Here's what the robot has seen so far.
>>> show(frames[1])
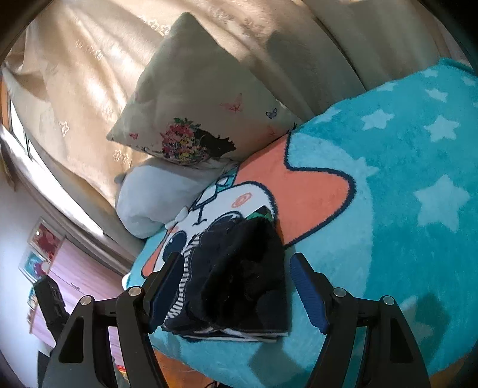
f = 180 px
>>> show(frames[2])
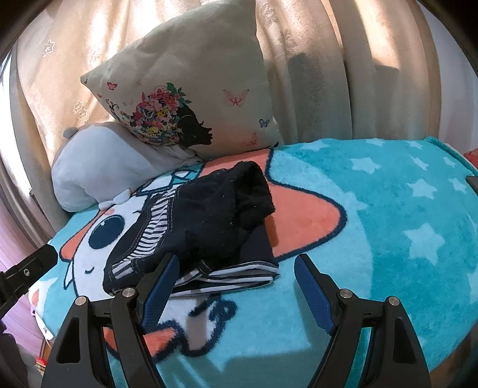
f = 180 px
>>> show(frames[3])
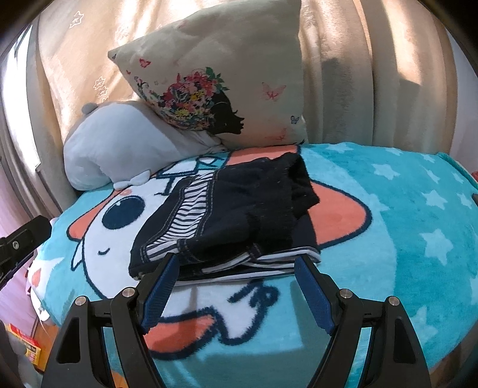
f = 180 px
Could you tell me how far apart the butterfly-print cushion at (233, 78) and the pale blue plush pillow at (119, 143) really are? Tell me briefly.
~251 mm

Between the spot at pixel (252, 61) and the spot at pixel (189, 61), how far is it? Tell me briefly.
Around 97 mm.

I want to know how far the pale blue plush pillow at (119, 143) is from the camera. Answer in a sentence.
Its depth is about 303 mm.

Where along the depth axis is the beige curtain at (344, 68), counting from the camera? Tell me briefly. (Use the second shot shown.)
237 mm from the camera.

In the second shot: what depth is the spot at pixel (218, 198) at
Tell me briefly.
146 mm, roughly.

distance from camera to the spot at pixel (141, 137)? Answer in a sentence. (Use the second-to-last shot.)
The camera is 329 mm from the spot at pixel (141, 137).

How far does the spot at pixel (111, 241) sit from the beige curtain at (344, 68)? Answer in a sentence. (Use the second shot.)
My estimate is 527 mm.

